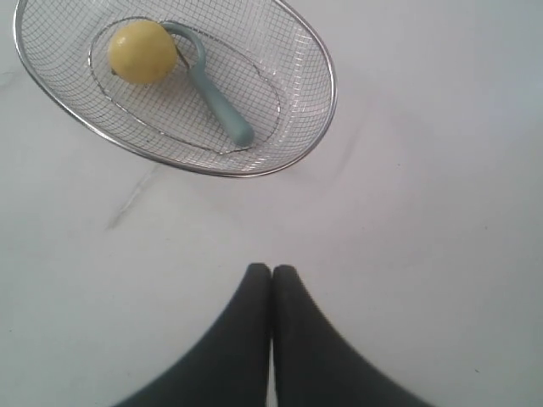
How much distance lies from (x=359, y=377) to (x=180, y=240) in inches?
13.96

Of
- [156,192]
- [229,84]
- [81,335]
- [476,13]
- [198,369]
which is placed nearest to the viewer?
[198,369]

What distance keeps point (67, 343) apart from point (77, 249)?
81 mm

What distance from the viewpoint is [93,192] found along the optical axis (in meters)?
0.40

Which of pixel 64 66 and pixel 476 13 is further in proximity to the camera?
pixel 476 13

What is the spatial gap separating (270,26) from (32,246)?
1.033ft

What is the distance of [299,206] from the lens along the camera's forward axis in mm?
431

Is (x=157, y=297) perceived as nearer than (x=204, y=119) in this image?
Yes

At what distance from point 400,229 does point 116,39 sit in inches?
12.98

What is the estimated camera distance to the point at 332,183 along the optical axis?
444mm

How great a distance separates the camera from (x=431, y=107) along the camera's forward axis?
0.49 metres

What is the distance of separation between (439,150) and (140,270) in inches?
13.53

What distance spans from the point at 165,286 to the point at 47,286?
4.04 inches

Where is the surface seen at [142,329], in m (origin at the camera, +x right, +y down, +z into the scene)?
(-0.115, 0.129, 0.377)

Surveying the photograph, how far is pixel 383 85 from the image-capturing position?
1.597 ft

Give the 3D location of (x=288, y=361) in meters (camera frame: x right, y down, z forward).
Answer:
(0.003, 0.030, 0.072)

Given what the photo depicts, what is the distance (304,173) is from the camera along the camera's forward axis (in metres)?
0.44

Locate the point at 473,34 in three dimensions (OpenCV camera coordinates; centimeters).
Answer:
(25.4, -18.9, 52.7)

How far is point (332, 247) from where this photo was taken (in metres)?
0.42

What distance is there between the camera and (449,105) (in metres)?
0.49

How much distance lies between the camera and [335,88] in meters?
0.40

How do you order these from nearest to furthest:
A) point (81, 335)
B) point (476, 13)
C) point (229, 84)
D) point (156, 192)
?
point (81, 335), point (156, 192), point (229, 84), point (476, 13)
